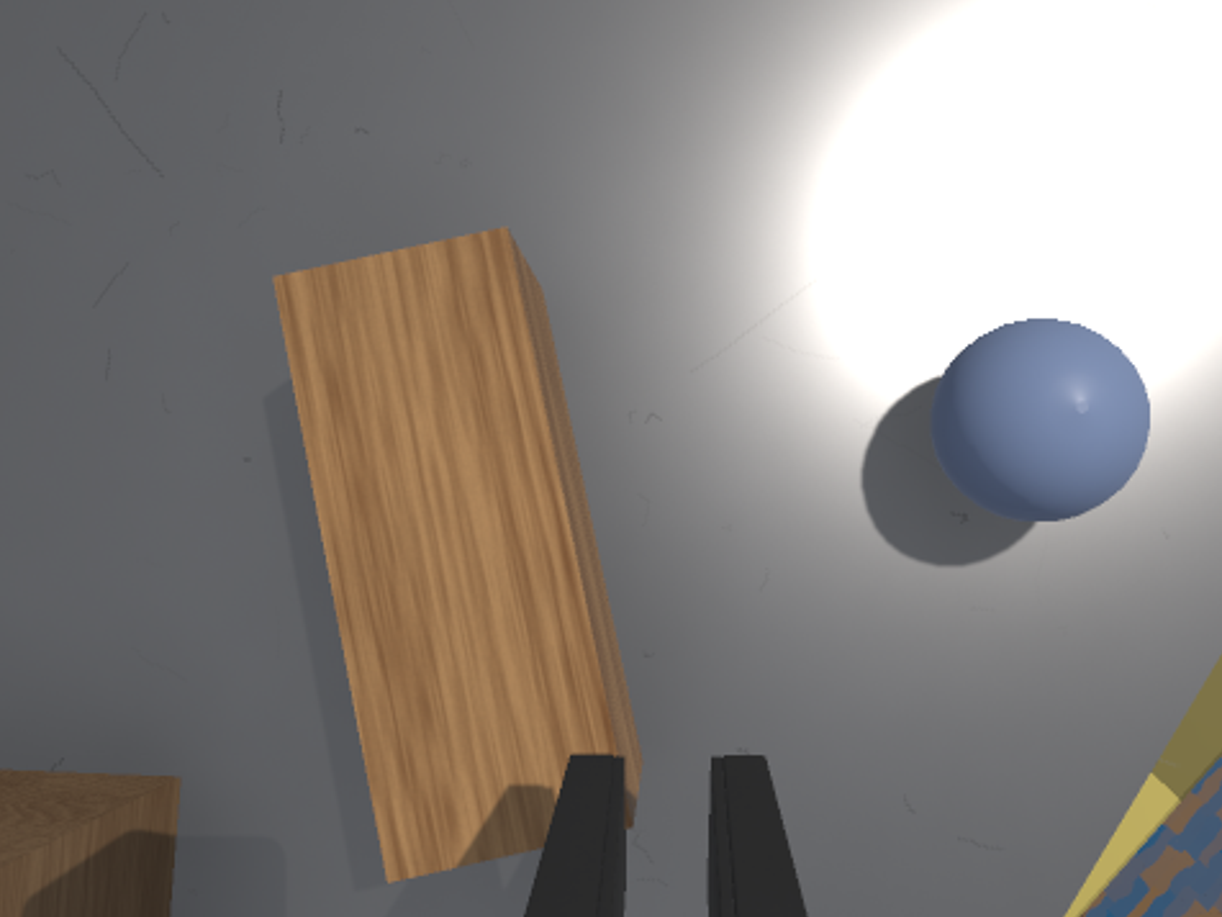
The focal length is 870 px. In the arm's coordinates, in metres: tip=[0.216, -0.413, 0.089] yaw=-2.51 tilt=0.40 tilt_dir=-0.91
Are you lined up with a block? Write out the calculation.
Block: at (455, 545)
Spot straight below the gripper: (671, 718)
Offset right in the image: about -0.037 m
Offset up in the image: about 0.037 m
Image right, in the arm's axes = (cos(yaw), sin(yaw)) = (cos(-2.51), sin(-2.51)) = (-0.807, -0.590)
Image up, in the arm's axes = (-sin(yaw), cos(yaw)) = (0.590, -0.807)
Move = offset right * image right + offset up * image up = -0.037 * (-0.807, -0.590) + 0.037 * (0.590, -0.807) = (0.052, -0.008) m
Goal = tip + move = (0.216, -0.413) + (0.052, -0.008) = (0.268, -0.421) m
Length of the move = sqrt(0.052^2 + (-0.008)^2) = 0.053 m
Lined up (within 0.02 m)? 0.053 >= 0.02, so no
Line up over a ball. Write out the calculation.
Ball: at (1041, 419)
Spot straight below the gripper: (671, 718)
Offset right in the image: about 0.064 m
Offset up in the image: about 0.061 m
Image right, in the arm's axes = (cos(yaw), sin(yaw)) = (cos(-2.51), sin(-2.51)) = (-0.807, -0.590)
Image up, in the arm's axes = (-sin(yaw), cos(yaw)) = (0.590, -0.807)
Move = offset right * image right + offset up * image up = 0.064 * (-0.807, -0.590) + 0.061 * (0.590, -0.807) = (-0.016, -0.087) m
Goal = tip + move = (0.216, -0.413) + (-0.016, -0.087) = (0.200, -0.500) m
Length of the move = sqrt((-0.016)^2 + (-0.087)^2) = 0.088 m
Lined up to begin with (within 0.02 m)? 0.088 >= 0.02, so no
